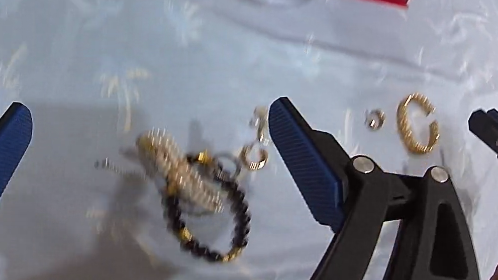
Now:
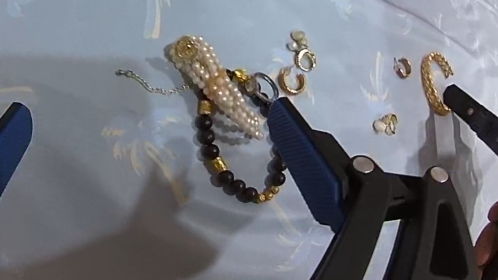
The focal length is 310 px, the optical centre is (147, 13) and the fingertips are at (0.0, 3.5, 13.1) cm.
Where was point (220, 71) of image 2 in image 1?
[181, 160]
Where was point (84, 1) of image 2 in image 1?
[64, 100]
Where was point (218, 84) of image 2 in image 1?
[180, 172]
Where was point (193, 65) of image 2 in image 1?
[157, 158]
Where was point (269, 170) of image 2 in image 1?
[233, 235]
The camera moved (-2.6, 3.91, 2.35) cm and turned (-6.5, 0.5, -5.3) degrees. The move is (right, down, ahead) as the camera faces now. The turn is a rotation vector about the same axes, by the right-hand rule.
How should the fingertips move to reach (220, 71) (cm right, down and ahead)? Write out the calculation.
In image 1: (181, 160)
Lens distortion: significant, but it mostly cancels in the depth
With the camera's turn undone = (181, 160) rotated by (6.5, -0.5, 5.3) degrees = (165, 121)
Disparity in x = 165 - 220 = -55 px
Pixels from centre = 165 - 147 = 18 px
Depth = (focal length * move right - pixels from centre * move ahead) / disparity = (310 * (-2.6) - 18 * 2.35) / (-55) = (-806 - 42.3) / (-55) = -848.3 / (-55) = 15.4 cm
Right of the camera ≈ 3.8 cm
Down from the camera ≈ 3.0 cm
From the fingertips = (right, down, depth) - fingertips = (3.8, 3.0, 15.4) - (0.0, 3.5, 13.1) = (3.8, -0.5, 2.3) cm
If I closed now, would that point be between the fingertips? no
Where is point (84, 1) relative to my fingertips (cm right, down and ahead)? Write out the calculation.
In image 1: (64, 100)
Lens distortion: too large to triangulate
Depth ≈ 18.6 cm
Right of the camera = (x - centre x) * depth / focal length = (84 - 147) * 18.6 / 310 = -3.8 cm
Down from the camera = (y - centre y) * depth / focal length = (1 - 13) * 18.6 / 310 = -0.7 cm
From the fingertips = (right, down, depth) - fingertips = (-3.8, -0.7, 18.6) - (0.0, 3.5, 13.1) = (-3.8, -4.2, 5.5) cm
If I closed now, would that point be between the fingertips? no
